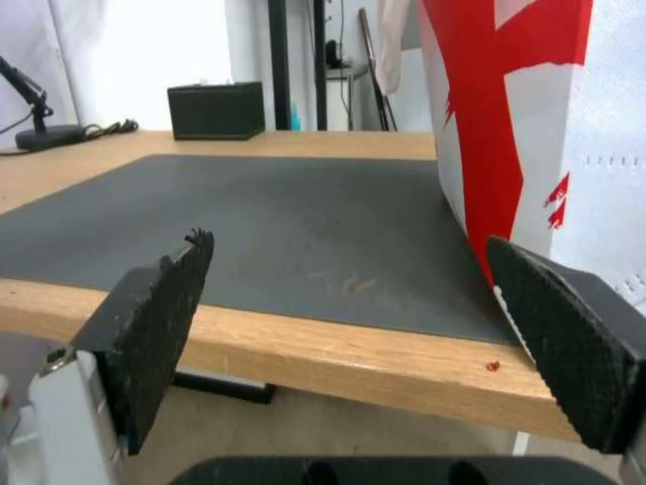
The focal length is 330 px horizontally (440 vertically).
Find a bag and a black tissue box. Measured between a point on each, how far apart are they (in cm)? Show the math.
Bag: at (512, 114), depth ≈ 19.9 cm
Black tissue box: at (215, 110), depth ≈ 79.0 cm
Gap in the image plane ≈ 41.2 cm
Depth gap = 79.0 - 19.9 = 59.1 cm
Distance = √(gap in the image plane² + depth gap²) = √(41.2² + 59.1²) = 72.0 cm
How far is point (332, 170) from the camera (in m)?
0.570
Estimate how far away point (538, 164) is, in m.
0.191
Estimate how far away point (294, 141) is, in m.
0.771
